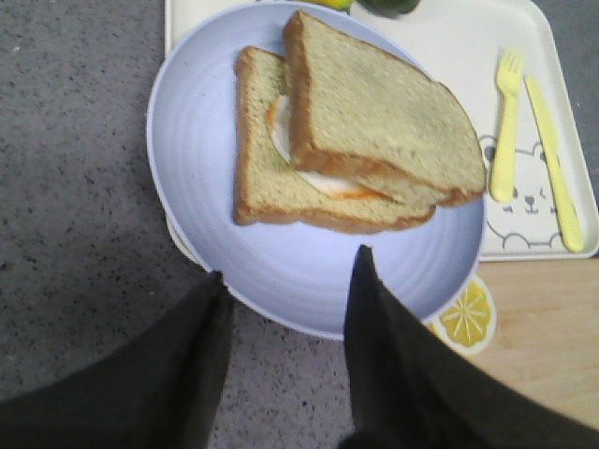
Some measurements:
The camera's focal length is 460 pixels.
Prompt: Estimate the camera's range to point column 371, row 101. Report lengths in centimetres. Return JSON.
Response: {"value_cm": 25.5}

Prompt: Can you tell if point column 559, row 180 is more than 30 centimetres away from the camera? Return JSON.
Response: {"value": true}

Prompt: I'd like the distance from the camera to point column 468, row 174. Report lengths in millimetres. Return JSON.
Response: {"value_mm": 277}

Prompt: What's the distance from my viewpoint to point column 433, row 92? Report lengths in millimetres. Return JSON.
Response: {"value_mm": 305}

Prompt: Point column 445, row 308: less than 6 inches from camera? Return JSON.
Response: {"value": false}

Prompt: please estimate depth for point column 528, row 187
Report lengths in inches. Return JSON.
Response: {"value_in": 15.6}

